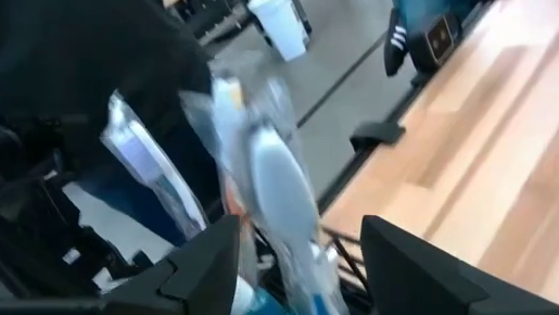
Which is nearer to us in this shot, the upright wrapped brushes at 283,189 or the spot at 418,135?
upright wrapped brushes at 283,189

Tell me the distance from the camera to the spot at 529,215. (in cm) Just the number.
24.7

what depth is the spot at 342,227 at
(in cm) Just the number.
32.3

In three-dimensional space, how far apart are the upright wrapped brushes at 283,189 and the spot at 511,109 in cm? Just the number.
27.8

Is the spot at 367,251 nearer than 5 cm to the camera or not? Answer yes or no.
No

